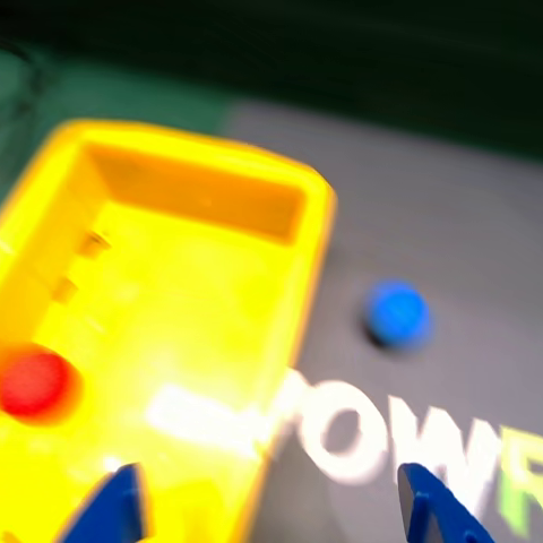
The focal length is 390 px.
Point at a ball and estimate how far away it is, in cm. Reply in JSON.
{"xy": [33, 381], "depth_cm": 18.5}
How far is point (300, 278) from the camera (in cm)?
17.8
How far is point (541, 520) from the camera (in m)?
0.179
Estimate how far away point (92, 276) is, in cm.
22.2
